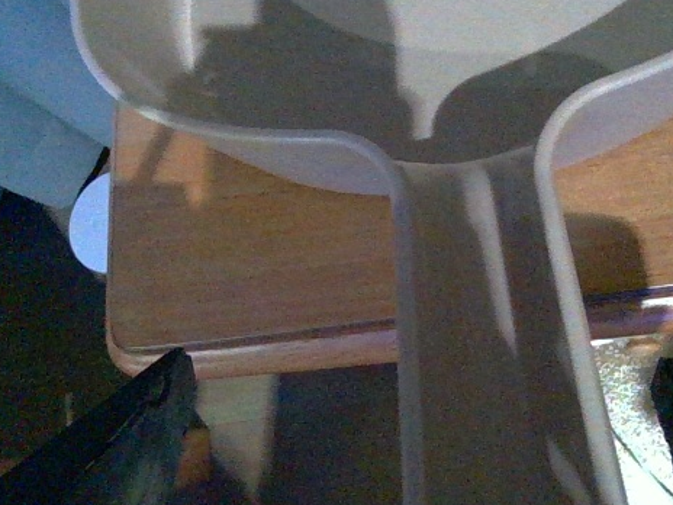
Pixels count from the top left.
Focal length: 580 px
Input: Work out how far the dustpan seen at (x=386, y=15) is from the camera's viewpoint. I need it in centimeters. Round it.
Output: Maybe 20 centimeters.
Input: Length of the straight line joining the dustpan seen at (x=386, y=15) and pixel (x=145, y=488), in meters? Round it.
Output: The distance is about 0.17 meters.
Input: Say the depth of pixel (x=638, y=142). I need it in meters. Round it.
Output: 0.16 meters from the camera.
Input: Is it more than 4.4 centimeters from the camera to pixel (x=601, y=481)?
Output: yes
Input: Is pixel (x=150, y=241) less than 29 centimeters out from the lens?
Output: yes
